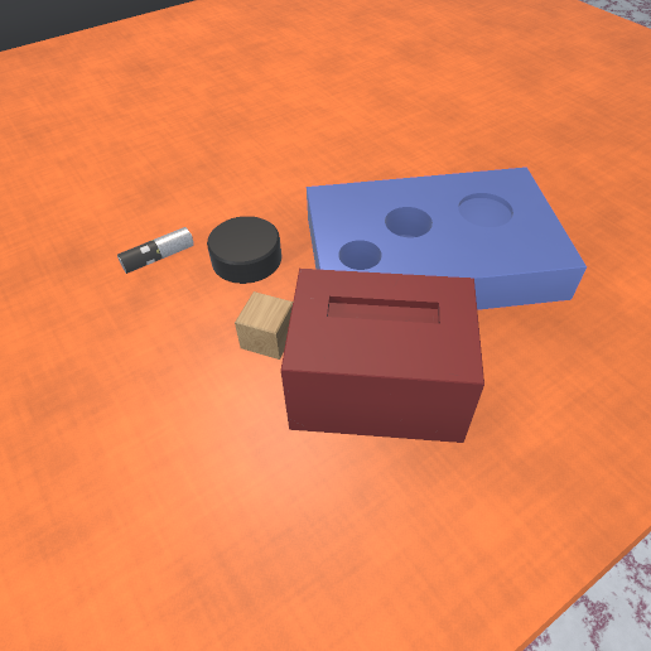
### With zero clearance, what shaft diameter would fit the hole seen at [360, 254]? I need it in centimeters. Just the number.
2.7

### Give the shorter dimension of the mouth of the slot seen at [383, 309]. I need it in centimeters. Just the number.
1.4

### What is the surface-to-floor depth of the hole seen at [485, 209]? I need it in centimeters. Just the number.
0.4

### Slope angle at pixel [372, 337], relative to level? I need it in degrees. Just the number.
0

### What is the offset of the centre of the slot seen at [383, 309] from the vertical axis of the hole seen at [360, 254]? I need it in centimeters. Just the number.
6.9

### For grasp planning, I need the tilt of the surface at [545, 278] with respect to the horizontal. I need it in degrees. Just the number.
90

